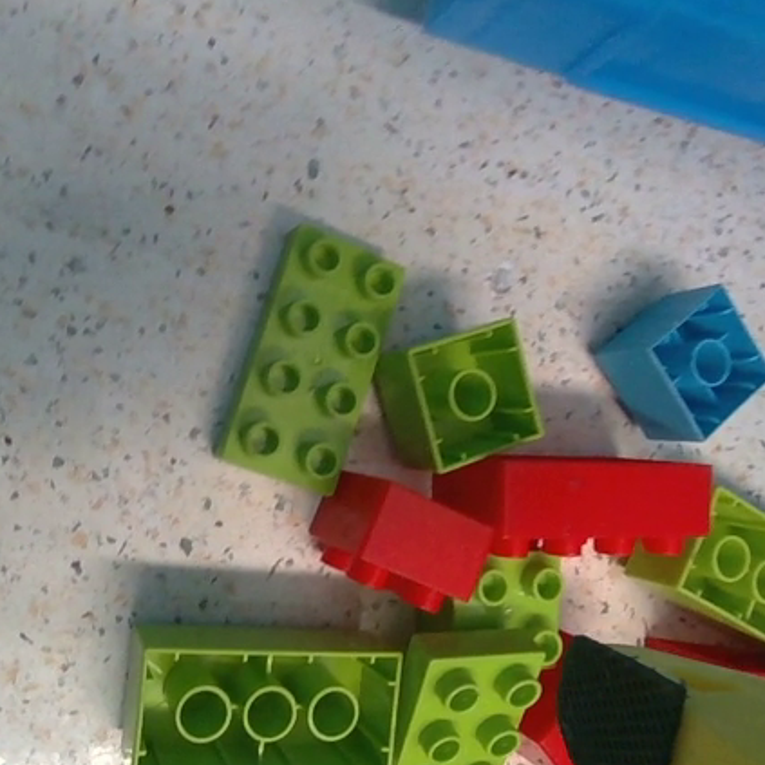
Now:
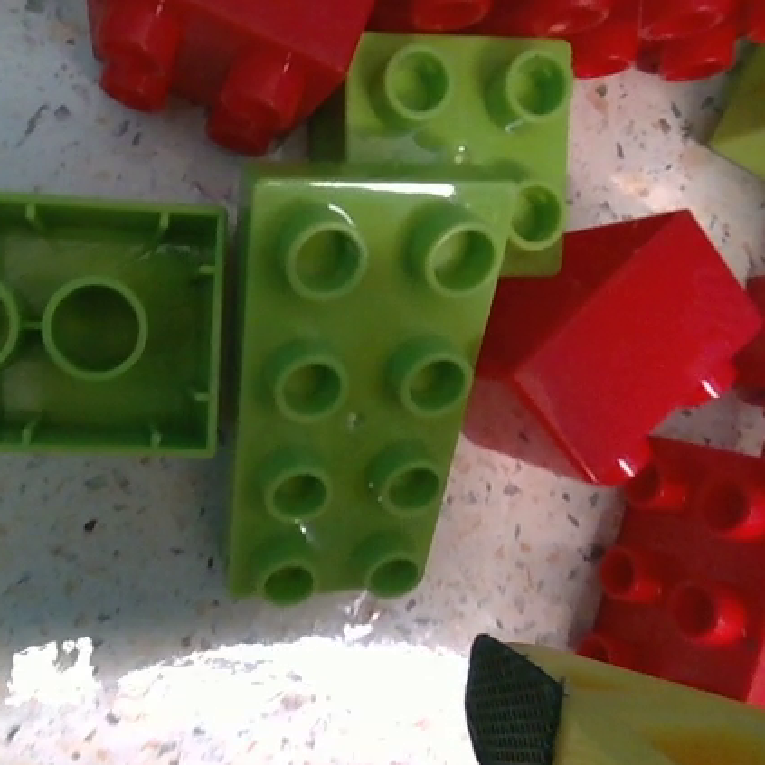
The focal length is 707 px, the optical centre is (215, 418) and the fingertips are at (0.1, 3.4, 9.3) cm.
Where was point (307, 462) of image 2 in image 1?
out of view
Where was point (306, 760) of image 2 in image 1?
out of view
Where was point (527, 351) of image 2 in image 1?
[547, 728]
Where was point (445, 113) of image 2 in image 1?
[505, 600]
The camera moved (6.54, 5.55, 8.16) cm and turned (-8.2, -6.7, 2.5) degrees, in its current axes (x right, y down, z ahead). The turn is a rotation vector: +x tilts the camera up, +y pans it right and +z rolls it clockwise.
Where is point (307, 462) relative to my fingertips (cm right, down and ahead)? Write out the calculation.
Same point in image 1: out of view, so can't triangulate
Depth ≈ 9.1 cm
Right of the camera = (x − centre x) × depth / focal length = (307 − 215) × 9.1 / 707 = 1.2 cm
Down from the camera = (y − centre y) × depth / focal length = (462 − 418) × 9.1 / 707 = 0.6 cm
From the fingertips = (right, down, depth) − fingertips = (1.2, 0.6, 9.1) − (0.1, 3.4, 9.3) = (1.1, -2.8, -0.2) cm
Would closing now pinch that exact spot? no
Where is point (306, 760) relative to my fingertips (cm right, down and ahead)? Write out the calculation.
Same point in image 1: out of view, so can't triangulate
Depth ≈ 12.3 cm
Right of the camera = (x − centre x) × depth / focal length = (306 − 215) × 12.3 / 707 = 1.6 cm
Down from the camera = (y − centre y) × depth / focal length = (760 − 418) × 12.3 / 707 = 5.9 cm
From the fingertips = (right, down, depth) − fingertips = (1.6, 5.9, 12.3) − (0.1, 3.4, 9.3) = (1.5, 2.5, 3.0) cm
Would closing now pinch that exact spot? no
